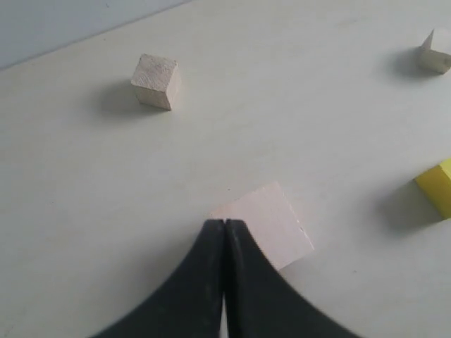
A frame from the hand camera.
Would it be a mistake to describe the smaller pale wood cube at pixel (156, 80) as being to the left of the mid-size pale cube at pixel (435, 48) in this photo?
no
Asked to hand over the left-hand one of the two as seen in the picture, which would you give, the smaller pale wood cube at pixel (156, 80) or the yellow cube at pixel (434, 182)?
the smaller pale wood cube
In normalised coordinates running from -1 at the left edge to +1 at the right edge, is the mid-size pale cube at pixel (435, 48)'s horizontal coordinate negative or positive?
positive
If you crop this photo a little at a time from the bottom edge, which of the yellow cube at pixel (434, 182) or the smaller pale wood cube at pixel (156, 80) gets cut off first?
the yellow cube
